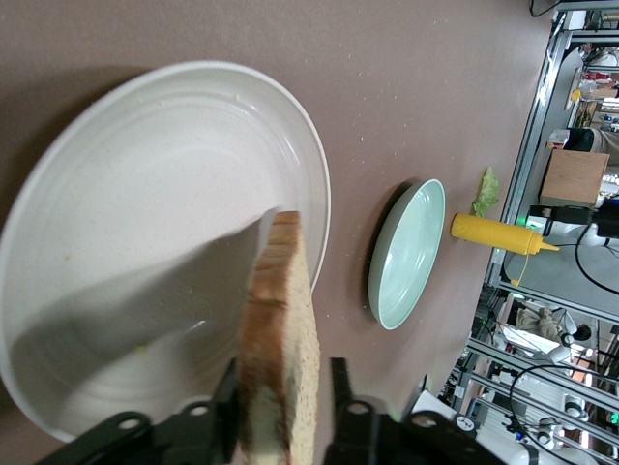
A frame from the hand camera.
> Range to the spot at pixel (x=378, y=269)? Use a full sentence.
In this image, the depth of the spot at pixel (x=378, y=269) is roughly 16.3 in.
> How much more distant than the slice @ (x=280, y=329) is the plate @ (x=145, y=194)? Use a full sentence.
The front-to-back separation from the slice @ (x=280, y=329) back to the plate @ (x=145, y=194) is 1.9 in.
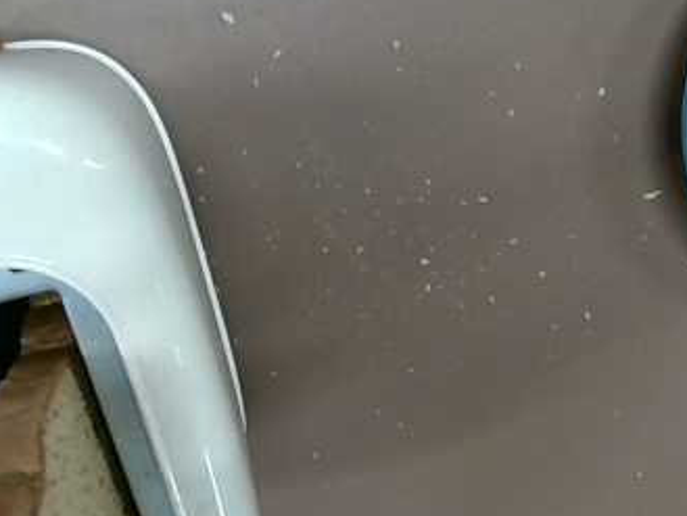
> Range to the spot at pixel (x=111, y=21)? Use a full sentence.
In this image, the depth of the spot at pixel (x=111, y=21) is roughly 13.5 in.
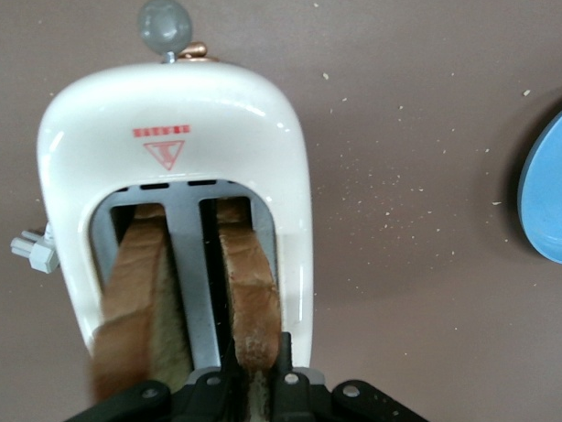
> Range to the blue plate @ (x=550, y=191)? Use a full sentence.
In this image, the depth of the blue plate @ (x=550, y=191) is roughly 14.5 in.
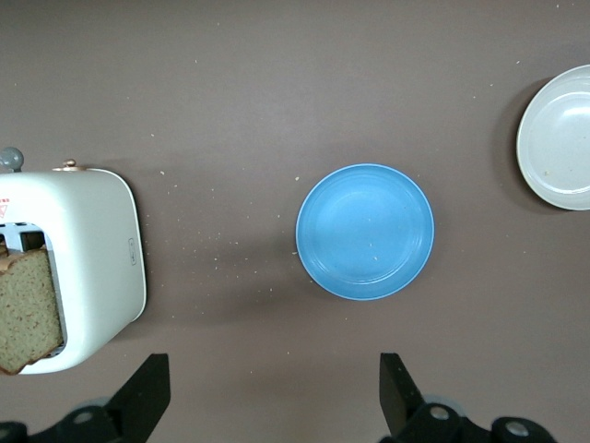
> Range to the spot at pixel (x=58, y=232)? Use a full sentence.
In this image, the depth of the spot at pixel (x=58, y=232) is roughly 14.4 in.
